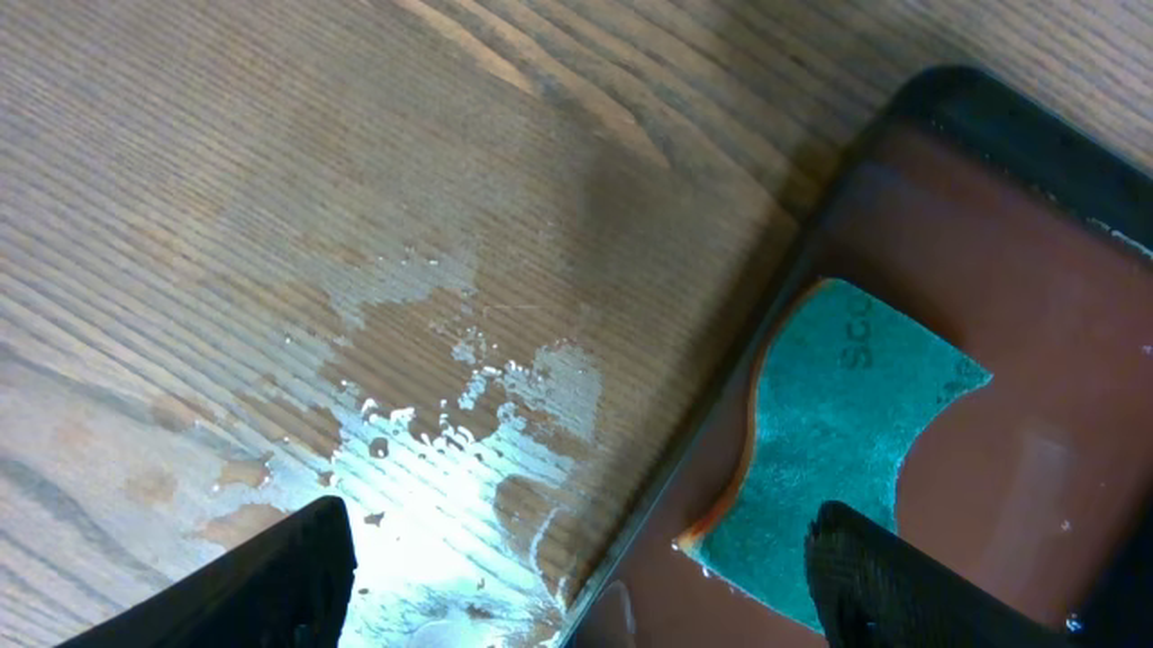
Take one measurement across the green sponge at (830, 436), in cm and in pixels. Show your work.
Actual size ≈ 11.3 cm
Opposite edges: (737, 585), (906, 317)
Apparent size = √((906 - 737)² + (585 - 317)²) = 317 px
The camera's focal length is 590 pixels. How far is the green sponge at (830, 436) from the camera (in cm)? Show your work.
Depth = focal length × actual size / apparent size = 590 × 11.3 / 317 = 21.0 cm
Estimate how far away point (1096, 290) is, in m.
0.238
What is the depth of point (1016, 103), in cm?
23.5
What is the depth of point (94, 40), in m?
0.231
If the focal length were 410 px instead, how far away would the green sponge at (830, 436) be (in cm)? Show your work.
Depth = focal length × actual size / apparent size = 410 × 11.3 / 317 = 14.6 cm
